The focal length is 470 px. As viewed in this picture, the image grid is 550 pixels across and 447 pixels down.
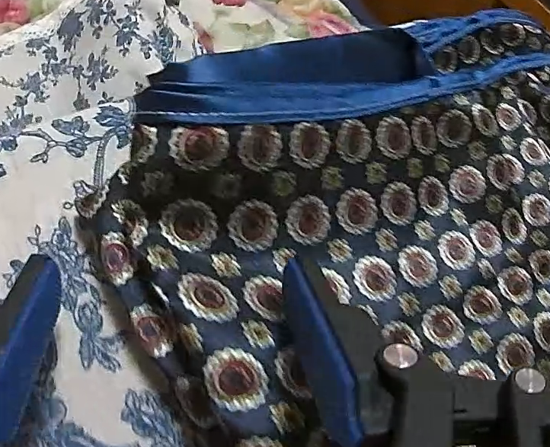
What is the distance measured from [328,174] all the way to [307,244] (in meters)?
0.024

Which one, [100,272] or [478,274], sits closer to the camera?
[100,272]

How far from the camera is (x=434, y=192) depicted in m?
0.175

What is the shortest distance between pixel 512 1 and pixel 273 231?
1186mm

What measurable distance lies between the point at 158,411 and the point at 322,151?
0.094 meters

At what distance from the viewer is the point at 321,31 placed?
0.740 metres

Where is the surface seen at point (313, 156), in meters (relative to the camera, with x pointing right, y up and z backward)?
(0.012, 0.021, -0.149)

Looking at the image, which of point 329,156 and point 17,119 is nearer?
point 329,156

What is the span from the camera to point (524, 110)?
203 millimetres

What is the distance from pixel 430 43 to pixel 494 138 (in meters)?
0.049

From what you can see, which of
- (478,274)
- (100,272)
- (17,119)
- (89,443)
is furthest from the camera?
(17,119)

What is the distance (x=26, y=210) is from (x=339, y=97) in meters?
0.111

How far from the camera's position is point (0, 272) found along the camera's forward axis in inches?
5.00

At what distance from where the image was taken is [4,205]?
137mm

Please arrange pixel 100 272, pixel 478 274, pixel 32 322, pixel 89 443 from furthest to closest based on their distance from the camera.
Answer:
pixel 478 274, pixel 100 272, pixel 89 443, pixel 32 322

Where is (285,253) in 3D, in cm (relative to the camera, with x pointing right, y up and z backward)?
(0.3, -0.9, -14.4)

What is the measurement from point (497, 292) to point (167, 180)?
12.7 centimetres

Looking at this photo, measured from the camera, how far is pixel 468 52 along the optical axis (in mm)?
198

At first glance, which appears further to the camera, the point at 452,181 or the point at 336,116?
the point at 452,181

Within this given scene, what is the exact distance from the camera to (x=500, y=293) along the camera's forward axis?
0.537ft

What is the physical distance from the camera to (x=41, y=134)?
15.6cm

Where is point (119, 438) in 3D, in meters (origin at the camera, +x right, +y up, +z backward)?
(-0.040, -0.063, -0.119)

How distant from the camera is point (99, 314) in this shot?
0.134m
